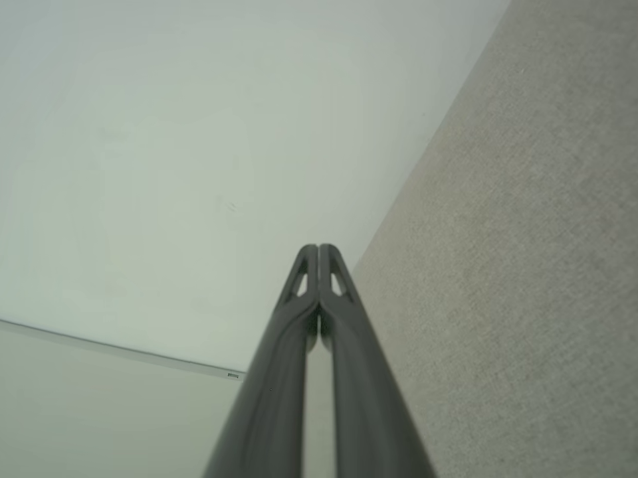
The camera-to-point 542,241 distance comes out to nineteen centimetres.
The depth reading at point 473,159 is twenty-eight centimetres.
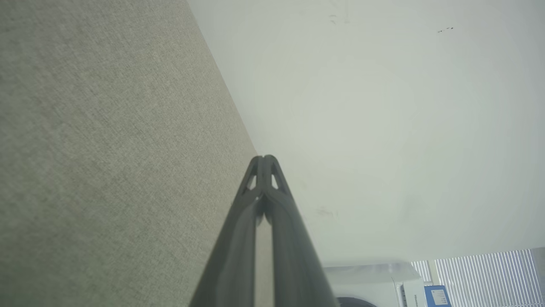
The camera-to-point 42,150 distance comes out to twelve centimetres.
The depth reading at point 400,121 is sixty-five centimetres.
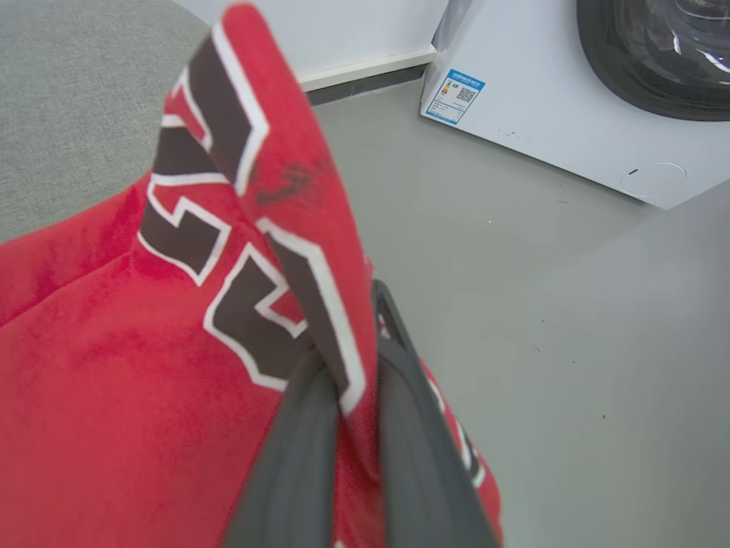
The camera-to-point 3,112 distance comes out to nineteen centimetres.
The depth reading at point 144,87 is twenty-three centimetres.
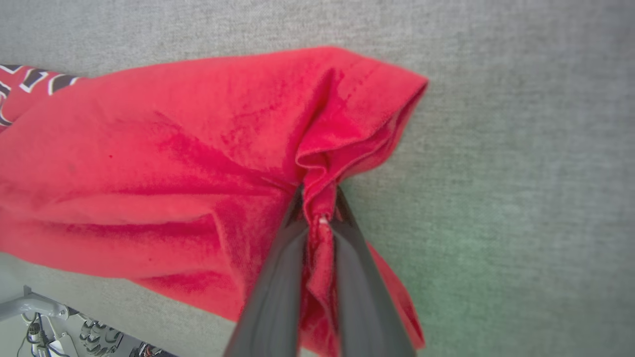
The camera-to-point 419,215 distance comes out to nine centimetres.
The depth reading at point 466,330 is nine centimetres.
